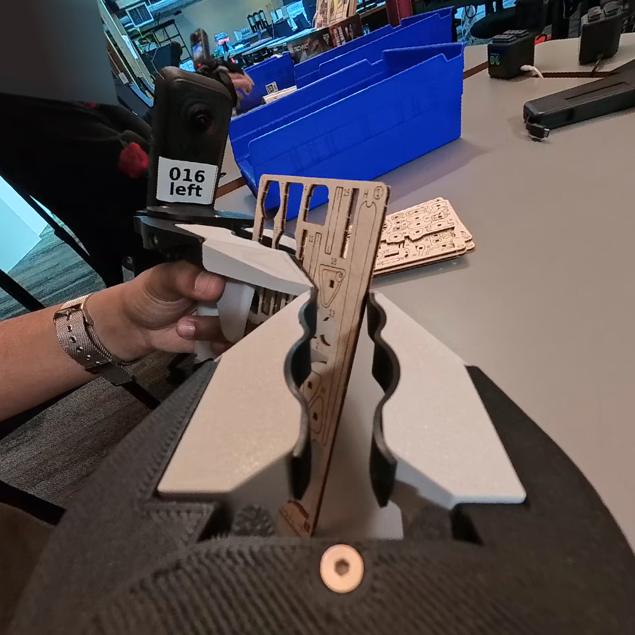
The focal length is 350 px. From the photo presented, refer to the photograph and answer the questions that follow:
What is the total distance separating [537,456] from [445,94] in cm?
48.1

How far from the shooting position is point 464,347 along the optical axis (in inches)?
8.65

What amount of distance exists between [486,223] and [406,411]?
285 mm

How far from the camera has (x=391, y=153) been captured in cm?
45.1

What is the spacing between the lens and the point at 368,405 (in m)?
0.215

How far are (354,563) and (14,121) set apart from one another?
3.290ft

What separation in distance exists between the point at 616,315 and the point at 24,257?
5215 mm

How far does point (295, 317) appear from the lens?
0.372 feet

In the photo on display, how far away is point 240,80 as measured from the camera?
112.1 centimetres

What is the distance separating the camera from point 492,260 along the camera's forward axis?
0.270 m

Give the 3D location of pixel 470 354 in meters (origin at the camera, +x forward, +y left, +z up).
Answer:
(0.214, -0.097, -0.024)

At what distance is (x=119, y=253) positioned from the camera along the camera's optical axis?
3.201 ft

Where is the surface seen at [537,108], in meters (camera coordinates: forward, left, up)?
(0.398, -0.259, 0.244)

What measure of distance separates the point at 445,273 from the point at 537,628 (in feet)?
0.854

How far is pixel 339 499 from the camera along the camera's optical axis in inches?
7.11

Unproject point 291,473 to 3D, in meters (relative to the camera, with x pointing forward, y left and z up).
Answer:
(0.071, 0.005, -0.031)

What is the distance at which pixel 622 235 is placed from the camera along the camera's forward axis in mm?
238

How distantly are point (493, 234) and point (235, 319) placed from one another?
22.9cm
